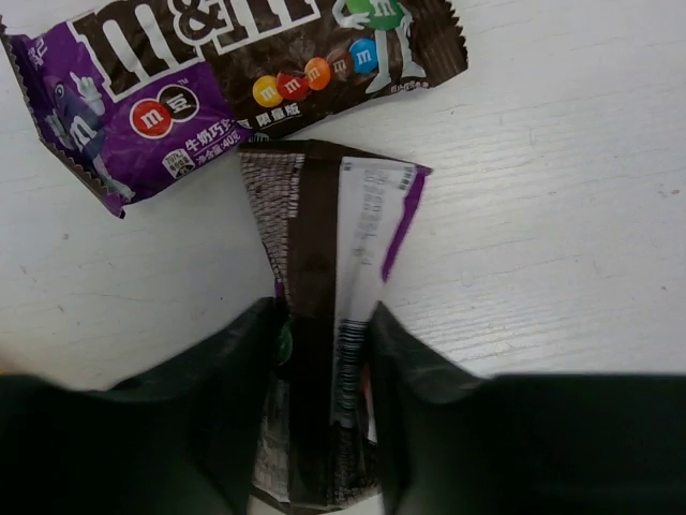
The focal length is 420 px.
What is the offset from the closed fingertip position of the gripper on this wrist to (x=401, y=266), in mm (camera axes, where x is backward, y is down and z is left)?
(-1, -15, -29)

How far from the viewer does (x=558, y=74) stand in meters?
0.14

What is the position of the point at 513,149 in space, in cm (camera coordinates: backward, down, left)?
(-14.4, -3.8, -6.2)

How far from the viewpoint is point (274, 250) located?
0.13 metres

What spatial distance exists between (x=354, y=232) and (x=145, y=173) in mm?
64

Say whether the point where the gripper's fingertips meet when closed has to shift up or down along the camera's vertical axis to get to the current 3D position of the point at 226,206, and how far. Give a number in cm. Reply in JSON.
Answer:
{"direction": "up", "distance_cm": 3.6}

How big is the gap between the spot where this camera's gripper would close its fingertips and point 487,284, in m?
0.06

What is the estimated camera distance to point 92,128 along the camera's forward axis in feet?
0.38

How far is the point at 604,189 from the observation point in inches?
5.73

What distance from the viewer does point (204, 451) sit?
0.231ft

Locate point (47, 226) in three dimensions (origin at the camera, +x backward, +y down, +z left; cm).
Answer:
(-14.9, -1.2, 10.3)

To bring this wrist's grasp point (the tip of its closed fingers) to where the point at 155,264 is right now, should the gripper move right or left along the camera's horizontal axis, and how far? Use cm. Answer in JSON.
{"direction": "left", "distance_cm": 5.9}

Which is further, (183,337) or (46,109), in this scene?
(183,337)

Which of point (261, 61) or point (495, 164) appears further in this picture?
point (495, 164)

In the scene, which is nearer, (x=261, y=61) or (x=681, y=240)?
(x=261, y=61)

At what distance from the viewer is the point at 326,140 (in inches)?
5.66

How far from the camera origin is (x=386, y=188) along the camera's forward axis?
12.4 cm

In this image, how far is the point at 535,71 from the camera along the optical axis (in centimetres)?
14.1

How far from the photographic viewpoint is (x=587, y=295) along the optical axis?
0.495ft

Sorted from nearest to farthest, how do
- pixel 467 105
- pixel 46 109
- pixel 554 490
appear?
pixel 554 490, pixel 46 109, pixel 467 105

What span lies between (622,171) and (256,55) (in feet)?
0.42

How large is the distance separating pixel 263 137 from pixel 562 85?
0.10m

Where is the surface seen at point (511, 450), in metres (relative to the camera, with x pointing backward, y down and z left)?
(-0.033, 0.015, -0.014)

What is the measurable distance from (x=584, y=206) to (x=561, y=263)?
21 millimetres

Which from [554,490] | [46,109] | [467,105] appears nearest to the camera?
[554,490]

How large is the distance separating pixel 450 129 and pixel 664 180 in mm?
77

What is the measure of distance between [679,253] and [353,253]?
120 mm
